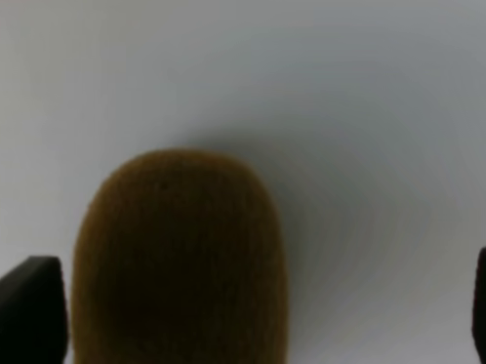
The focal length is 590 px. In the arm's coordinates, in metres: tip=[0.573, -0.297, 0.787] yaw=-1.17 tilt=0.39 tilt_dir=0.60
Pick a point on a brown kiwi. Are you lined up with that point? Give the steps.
Brown kiwi: pixel (180, 283)
Going straight down, the gripper lands at: (276, 262)
Offset right in the picture ≈ -0.020 m
Offset up in the picture ≈ -0.002 m
Picture right, in the arm's axes = (cos(yaw), sin(yaw)) = (cos(-1.17), sin(-1.17)) = (0.390, -0.921)
Picture up, in the arm's axes = (-sin(yaw), cos(yaw)) = (0.921, 0.390)
Move = offset right · picture right + offset up · picture up = -0.020 · (0.390, -0.921) + (-0.002) · (0.921, 0.390) = (-0.010, 0.018) m
Target = tip + move = (0.573, -0.297) + (-0.010, 0.018) = (0.563, -0.279) m
Distance to move = √((-0.010)² + 0.018²) = 0.021 m
Lined up (within 0.02 m)? 0.021 ≥ 0.02, so no
